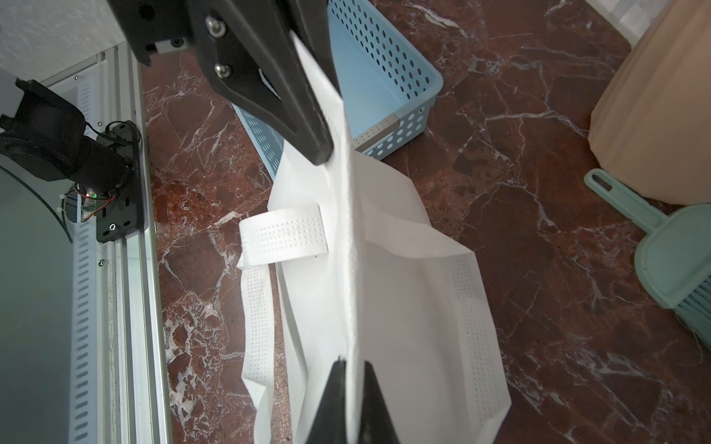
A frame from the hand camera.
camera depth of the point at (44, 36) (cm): 47.3
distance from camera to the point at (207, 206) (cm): 37.5
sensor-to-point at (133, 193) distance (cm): 38.9
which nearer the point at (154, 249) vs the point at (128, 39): point at (128, 39)
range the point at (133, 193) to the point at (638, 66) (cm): 61.9
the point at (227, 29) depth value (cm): 10.8
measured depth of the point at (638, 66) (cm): 23.6
